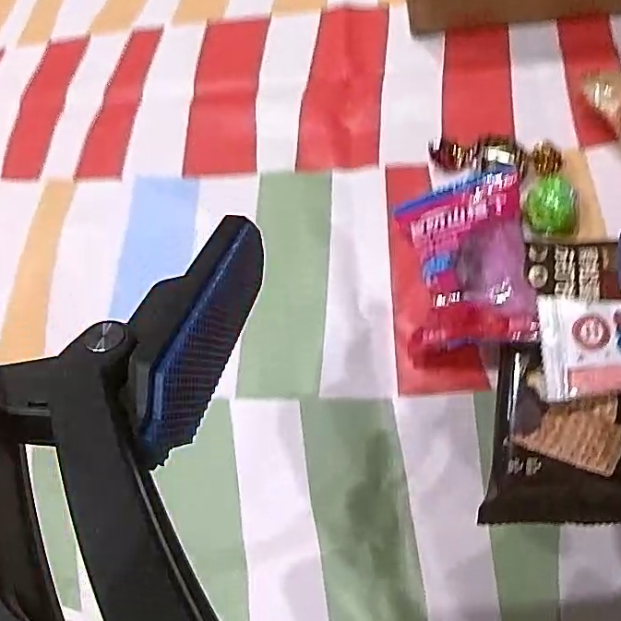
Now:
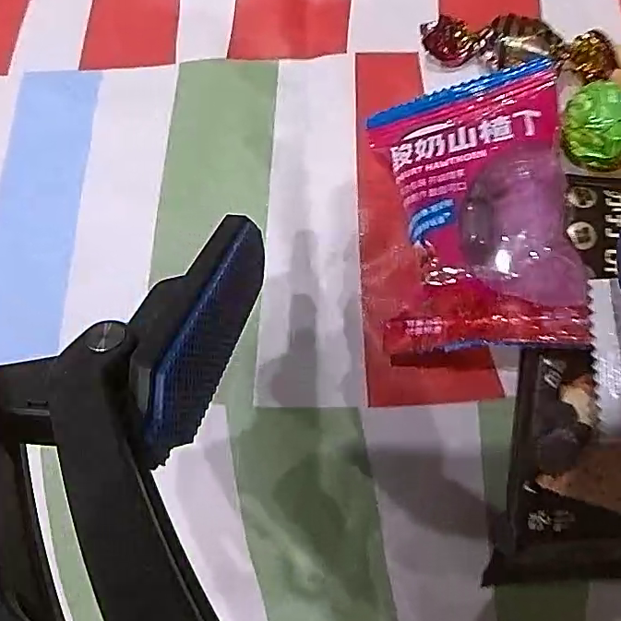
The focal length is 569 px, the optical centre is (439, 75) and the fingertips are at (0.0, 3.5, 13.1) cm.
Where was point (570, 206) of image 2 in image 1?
[530, 257]
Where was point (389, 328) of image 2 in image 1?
[411, 340]
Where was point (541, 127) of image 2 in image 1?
[507, 207]
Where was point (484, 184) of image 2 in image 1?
[471, 245]
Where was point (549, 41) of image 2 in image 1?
[515, 151]
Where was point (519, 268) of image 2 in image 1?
[495, 297]
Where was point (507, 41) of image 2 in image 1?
[487, 152]
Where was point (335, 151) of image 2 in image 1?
[373, 231]
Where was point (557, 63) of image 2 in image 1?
[521, 165]
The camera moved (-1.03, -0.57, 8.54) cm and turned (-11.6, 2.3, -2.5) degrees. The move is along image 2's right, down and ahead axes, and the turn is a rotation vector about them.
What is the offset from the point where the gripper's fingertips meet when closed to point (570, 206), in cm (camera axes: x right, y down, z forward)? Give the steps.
Match in image 1: (530, 257)
Lens distortion: small
With the camera's turn undone = (530, 257) rotated by (11.6, -2.3, 2.5) degrees = (498, 139)
Disparity in x = 498 - 570 = -72 px
Pixels from centre = 498 - 439 = 59 px
Depth = (focal length * move right - pixels from centre * move ahead) / disparity = (569 * (-1.03) - 59 * 8.54) / (-72) = (-586.07 - 503.86) / (-72) = -1089.93 / (-72) = 15.1 cm
Right of the camera: about 3.6 cm
Down from the camera: about 3.6 cm
From the fingertips = (right, down, depth) - fingertips = (3.6, 3.6, 15.1) - (0.0, 3.5, 13.1) = (3.6, 0.1, 2.0) cm
Between the fingers? no
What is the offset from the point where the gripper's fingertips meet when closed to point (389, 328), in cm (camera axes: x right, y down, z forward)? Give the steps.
Match in image 1: (411, 340)
Lens distortion: too large to triangulate
Estimated depth: about 13.5 cm
Right of the camera: about -1.3 cm
Down from the camera: about 6.5 cm
From the fingertips = (right, down, depth) - fingertips = (-1.3, 6.5, 13.5) - (0.0, 3.5, 13.1) = (-1.3, 3.0, 0.4) cm
Between the fingers? no
